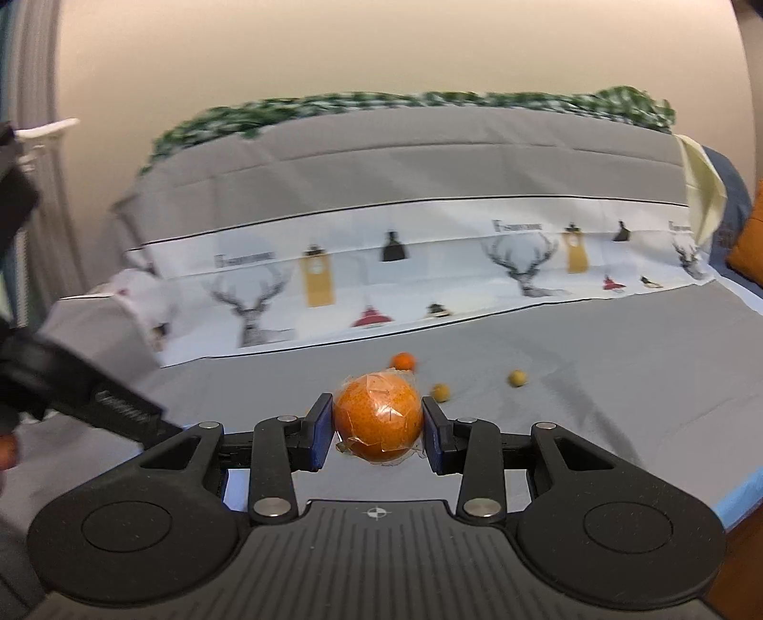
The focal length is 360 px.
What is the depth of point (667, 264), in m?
0.779
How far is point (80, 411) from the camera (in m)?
0.100
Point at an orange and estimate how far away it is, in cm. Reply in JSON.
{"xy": [377, 412], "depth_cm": 11.6}
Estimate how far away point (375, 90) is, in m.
0.781
